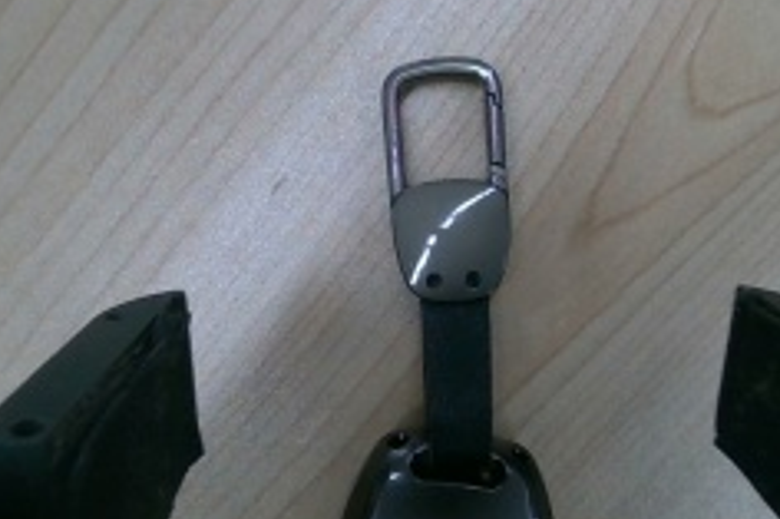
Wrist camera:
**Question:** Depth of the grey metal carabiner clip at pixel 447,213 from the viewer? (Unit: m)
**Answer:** The depth is 0.126 metres.

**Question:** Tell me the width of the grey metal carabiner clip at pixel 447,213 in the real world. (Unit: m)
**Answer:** Somewhere near 0.020 metres.

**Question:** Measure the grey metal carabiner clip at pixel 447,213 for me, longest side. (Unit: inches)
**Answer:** 1.7 inches.

